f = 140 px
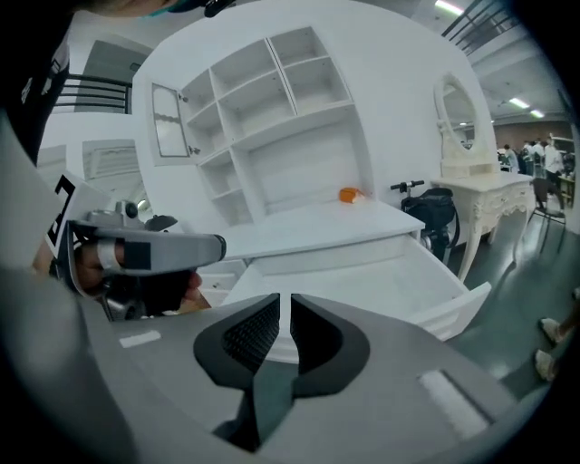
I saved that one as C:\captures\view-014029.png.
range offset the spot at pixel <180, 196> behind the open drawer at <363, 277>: 754 millimeters
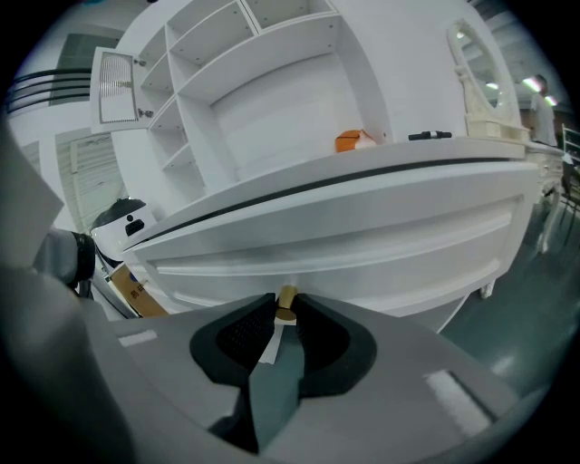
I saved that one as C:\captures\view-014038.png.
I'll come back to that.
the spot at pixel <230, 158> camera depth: 646 millimeters
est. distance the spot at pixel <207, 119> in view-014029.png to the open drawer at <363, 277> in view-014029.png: 1240 millimeters
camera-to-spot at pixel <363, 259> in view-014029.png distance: 419 millimeters
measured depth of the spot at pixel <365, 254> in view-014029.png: 410 millimeters
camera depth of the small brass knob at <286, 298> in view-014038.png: 102 millimeters
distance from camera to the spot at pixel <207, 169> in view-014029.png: 794 millimeters
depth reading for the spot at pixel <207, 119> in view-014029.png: 699 millimeters
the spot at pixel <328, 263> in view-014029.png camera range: 447 millimeters
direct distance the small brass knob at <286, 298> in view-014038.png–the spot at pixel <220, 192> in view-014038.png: 108 millimeters
